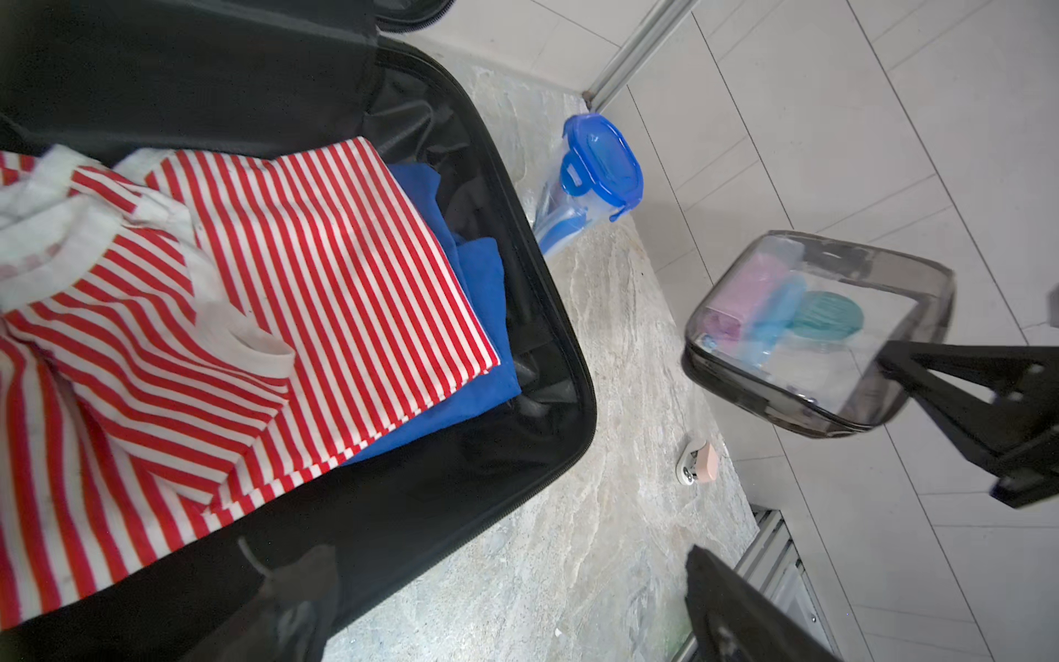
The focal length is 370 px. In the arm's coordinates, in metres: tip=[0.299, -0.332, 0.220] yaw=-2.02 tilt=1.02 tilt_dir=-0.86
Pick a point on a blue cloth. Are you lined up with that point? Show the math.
Blue cloth: at (476, 263)
Where the gripper would land, going straight down: (379, 550)
Gap right in the image ≈ 0.046 m
Gap up in the image ≈ 0.181 m
Image right, in the arm's axes = (cos(yaw), sin(yaw)) = (cos(-2.02), sin(-2.02)) = (-0.434, -0.901)
Image up, in the arm's axes = (-sin(yaw), cos(yaw)) = (0.901, -0.434)
Move = gap right × image right + gap up × image up = 0.046 × (-0.434, -0.901) + 0.181 × (0.901, -0.434) = (0.143, -0.120) m
New position = tip + move = (0.299, -0.332) + (0.143, -0.120) = (0.442, -0.452) m
Length of the move = √(0.143² + (-0.120)²) = 0.187 m
Lined up (within 0.02 m)? 0.187 ≥ 0.02, so no
